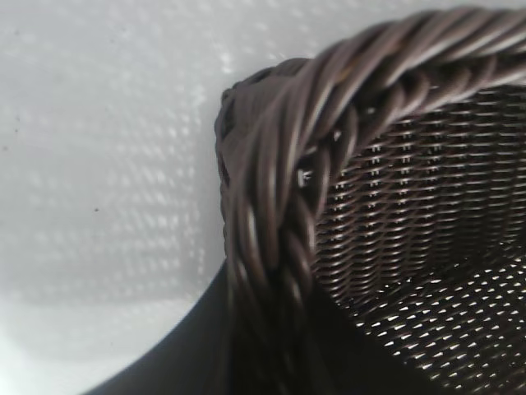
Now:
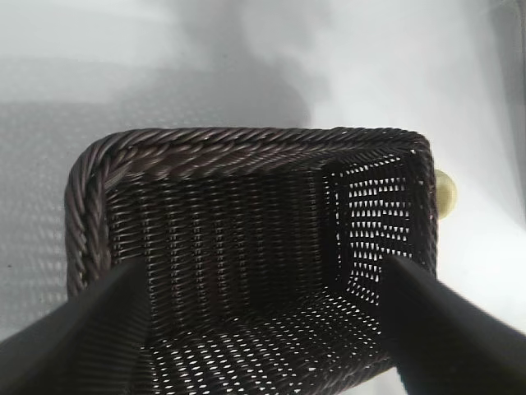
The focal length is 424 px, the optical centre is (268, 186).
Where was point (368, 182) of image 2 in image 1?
out of view
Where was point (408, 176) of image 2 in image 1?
out of view
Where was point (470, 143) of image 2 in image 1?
out of view
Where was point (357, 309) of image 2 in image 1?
out of view
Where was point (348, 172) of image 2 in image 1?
out of view
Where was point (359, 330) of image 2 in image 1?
out of view
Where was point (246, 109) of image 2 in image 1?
out of view
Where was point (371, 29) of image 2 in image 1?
out of view
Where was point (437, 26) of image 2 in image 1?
out of view
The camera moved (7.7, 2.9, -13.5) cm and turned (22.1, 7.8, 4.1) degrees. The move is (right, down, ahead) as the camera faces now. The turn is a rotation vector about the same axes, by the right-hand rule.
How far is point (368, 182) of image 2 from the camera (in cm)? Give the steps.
In image 1: out of view, so can't triangulate
Depth ≈ 39.3 cm
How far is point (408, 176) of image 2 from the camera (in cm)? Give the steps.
In image 1: out of view, so can't triangulate
Depth ≈ 36.4 cm
